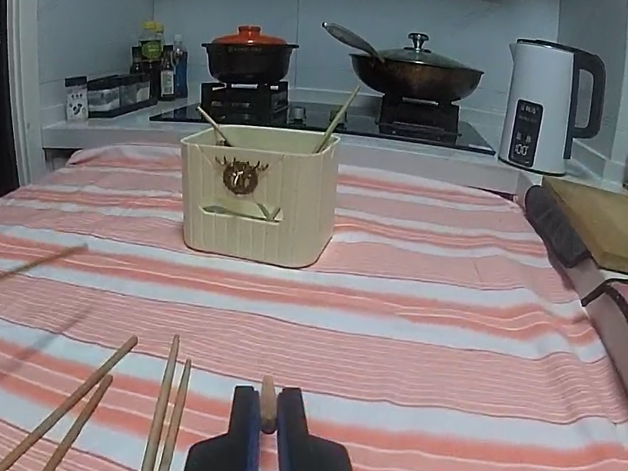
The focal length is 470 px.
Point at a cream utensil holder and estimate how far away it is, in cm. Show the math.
Pixel: (260, 195)
Endpoints: (182, 187), (335, 203)
Apparent span = sqrt((335 - 182)^2 + (203 - 187)^2) = 154 px
Actual span: about 17.3 cm
Depth = focal length * actual span / apparent span = 470 * 17.3 / 154 = 52.8 cm
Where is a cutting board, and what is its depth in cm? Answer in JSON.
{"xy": [626, 227], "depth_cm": 45.9}
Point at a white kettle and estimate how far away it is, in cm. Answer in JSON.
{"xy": [549, 107], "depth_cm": 68.9}
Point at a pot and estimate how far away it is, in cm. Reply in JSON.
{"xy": [248, 49], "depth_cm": 103.0}
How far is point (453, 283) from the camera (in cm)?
47.8
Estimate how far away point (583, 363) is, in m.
0.342
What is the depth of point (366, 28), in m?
1.233
